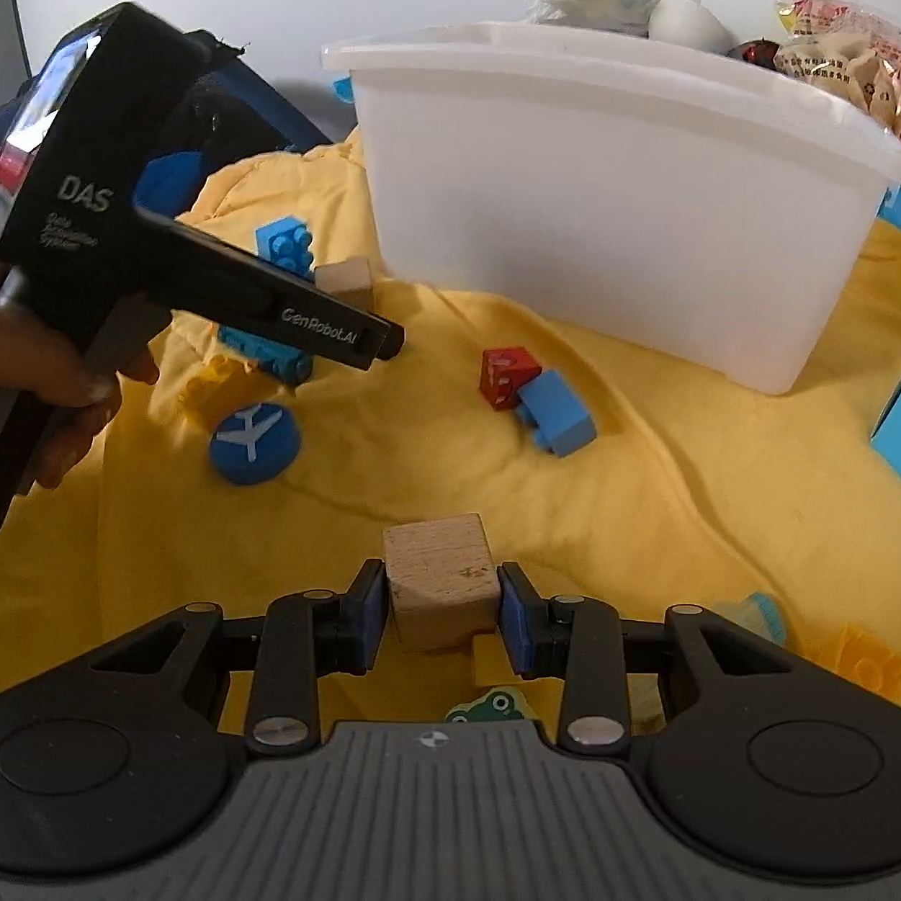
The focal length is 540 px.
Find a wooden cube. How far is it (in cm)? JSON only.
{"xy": [441, 577], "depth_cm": 12.9}
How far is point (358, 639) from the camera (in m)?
0.095
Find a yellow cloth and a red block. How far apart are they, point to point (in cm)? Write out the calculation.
Yellow cloth: pixel (665, 484), depth ≈ 19.2 cm
Red block: pixel (506, 376), depth ≈ 21.3 cm
Difference in the image plane ≈ 7.3 cm
Depth difference = 21.3 - 19.2 = 2.1 cm
Straight-line distance = sqrt(difference in the image plane^2 + depth difference^2) = sqrt(7.3^2 + 2.1^2) = 7.6 cm
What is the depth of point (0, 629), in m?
0.150
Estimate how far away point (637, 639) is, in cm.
8.8
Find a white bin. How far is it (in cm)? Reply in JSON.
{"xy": [593, 203], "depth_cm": 20.2}
